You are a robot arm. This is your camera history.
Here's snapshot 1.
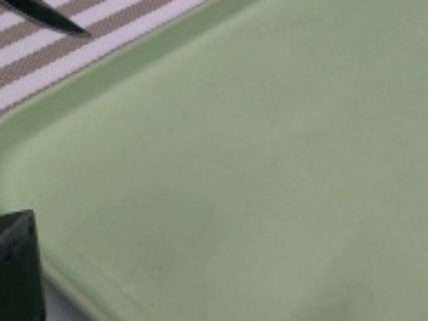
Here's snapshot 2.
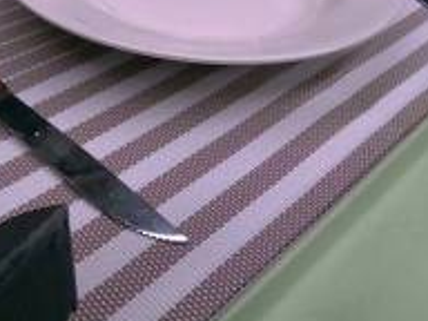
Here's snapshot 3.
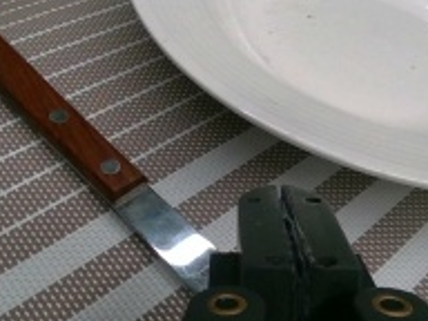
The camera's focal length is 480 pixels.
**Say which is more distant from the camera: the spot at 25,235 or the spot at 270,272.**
The spot at 25,235

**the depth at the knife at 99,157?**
Roughly 15.4 centimetres

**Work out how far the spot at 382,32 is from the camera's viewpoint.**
Roughly 21.7 centimetres

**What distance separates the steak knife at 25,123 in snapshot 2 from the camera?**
Roughly 20.2 centimetres

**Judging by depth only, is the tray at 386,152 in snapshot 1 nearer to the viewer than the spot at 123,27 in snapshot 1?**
Yes

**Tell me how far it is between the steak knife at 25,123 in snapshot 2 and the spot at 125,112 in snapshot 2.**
Roughly 4.2 centimetres

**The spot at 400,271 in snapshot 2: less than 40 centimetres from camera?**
Yes

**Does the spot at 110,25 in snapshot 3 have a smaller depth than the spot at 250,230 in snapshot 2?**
No

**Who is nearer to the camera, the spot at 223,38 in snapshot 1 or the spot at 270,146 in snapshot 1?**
The spot at 270,146 in snapshot 1

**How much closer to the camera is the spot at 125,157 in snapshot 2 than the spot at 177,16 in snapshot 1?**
6.3 centimetres

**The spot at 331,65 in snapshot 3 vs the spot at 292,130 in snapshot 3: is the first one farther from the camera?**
Yes

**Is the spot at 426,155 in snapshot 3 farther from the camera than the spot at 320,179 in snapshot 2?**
No

